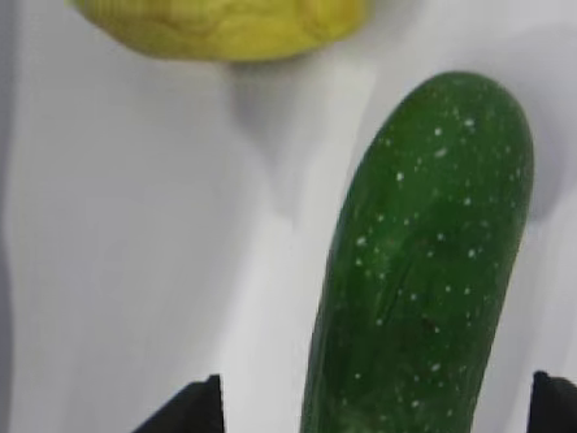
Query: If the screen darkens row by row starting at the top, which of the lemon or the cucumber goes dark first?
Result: The lemon
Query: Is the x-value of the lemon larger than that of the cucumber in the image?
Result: No
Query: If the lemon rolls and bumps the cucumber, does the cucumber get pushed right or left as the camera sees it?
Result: Right
